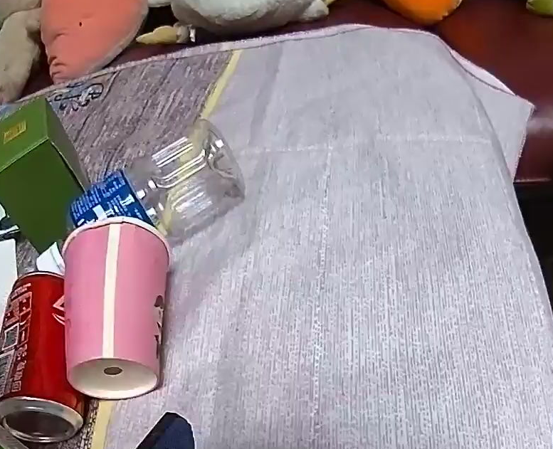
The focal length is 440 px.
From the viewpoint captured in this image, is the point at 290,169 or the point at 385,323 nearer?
the point at 385,323

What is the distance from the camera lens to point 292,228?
0.292 m

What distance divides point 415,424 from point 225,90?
0.374 m

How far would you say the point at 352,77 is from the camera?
421 millimetres

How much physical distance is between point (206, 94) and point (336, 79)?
0.137 m

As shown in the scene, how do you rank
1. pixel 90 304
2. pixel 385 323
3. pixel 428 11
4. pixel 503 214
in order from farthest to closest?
pixel 428 11, pixel 503 214, pixel 385 323, pixel 90 304

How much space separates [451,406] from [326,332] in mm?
79

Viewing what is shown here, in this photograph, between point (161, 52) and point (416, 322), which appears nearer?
point (416, 322)

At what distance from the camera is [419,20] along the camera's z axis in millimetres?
729

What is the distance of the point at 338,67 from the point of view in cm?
43.7

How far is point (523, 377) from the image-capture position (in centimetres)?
18.9

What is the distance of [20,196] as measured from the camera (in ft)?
0.940

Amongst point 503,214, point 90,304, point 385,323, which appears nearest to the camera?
point 90,304

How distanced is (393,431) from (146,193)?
0.202m

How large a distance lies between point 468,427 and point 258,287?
0.146 metres

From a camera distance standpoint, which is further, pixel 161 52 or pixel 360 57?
pixel 161 52

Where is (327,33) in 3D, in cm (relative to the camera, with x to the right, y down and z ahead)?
(5.1, -23.5, 49.9)

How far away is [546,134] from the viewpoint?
473 millimetres

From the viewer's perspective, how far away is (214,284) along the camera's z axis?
27.3cm

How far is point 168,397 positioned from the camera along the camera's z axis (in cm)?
22.6

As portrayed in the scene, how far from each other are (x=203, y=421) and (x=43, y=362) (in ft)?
0.313

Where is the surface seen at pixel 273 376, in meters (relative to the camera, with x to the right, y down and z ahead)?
(-0.003, 0.080, 0.222)

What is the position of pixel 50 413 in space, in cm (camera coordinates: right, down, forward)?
(-12.6, 9.2, 19.5)
